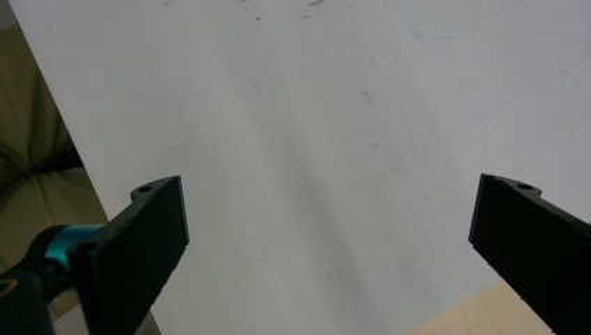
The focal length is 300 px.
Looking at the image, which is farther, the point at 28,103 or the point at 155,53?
the point at 28,103

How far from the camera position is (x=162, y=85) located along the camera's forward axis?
10.23 inches

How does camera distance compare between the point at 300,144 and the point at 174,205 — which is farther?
the point at 300,144

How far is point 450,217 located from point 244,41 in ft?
0.756

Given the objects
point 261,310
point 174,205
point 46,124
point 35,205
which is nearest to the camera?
point 174,205

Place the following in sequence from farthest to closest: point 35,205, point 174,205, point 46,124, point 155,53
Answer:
1. point 46,124
2. point 35,205
3. point 155,53
4. point 174,205

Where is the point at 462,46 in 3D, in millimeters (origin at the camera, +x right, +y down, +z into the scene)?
(147, -106, 264)

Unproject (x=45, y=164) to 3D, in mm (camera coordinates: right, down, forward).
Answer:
(-373, -4, 449)

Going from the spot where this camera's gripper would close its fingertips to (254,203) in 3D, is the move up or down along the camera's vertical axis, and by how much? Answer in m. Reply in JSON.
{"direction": "down", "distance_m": 0.023}

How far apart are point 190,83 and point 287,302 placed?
0.200 meters

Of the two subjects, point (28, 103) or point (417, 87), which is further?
point (28, 103)

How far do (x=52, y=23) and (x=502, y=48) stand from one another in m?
0.397

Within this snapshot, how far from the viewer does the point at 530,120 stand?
0.848 ft

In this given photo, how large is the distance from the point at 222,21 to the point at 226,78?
0.172 ft

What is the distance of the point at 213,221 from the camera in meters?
0.249

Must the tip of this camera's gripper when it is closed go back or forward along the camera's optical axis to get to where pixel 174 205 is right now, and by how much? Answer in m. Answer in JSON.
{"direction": "back", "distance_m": 0.019}

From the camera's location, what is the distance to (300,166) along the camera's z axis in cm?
25.4

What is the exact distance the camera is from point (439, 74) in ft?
0.859

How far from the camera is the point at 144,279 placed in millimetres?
75

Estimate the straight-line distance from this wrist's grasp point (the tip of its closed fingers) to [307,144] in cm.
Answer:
14.5

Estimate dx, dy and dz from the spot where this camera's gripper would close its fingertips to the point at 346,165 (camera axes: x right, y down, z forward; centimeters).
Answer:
(3.4, -0.8, 14.1)

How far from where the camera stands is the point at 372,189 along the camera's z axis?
9.93 inches

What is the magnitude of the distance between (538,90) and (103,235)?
13.00 inches

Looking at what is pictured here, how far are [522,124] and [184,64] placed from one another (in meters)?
0.295

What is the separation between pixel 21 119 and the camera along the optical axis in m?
0.400

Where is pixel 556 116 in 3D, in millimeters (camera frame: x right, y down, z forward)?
(225, -43, 259)

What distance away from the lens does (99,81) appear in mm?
260
